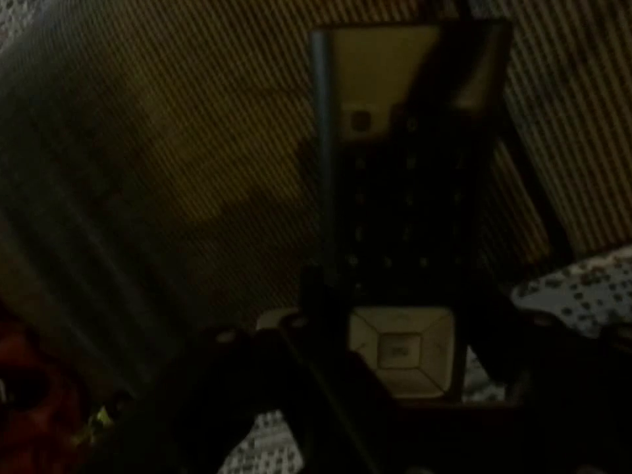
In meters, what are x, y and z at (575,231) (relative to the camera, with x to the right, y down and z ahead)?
(0.146, -0.003, 0.275)

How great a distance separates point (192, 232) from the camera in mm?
374

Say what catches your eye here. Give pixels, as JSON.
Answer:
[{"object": "black remote control", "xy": [408, 191]}]

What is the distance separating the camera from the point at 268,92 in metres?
0.302

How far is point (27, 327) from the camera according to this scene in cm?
50.5

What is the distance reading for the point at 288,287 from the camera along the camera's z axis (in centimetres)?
36.4

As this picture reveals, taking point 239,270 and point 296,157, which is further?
point 239,270

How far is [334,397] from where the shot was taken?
0.294ft

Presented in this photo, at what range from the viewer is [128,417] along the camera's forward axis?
3.57 inches

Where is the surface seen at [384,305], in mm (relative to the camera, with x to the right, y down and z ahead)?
(21, 21, 146)

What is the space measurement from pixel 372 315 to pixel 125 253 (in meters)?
0.317

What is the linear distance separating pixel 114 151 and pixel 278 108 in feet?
0.460

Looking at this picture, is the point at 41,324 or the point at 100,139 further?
the point at 41,324

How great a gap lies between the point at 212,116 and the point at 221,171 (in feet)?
0.127

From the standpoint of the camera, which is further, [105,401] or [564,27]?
[105,401]

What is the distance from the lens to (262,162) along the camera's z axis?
0.327 meters

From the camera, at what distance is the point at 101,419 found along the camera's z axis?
20.38 inches

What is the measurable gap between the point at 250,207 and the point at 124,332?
210 millimetres
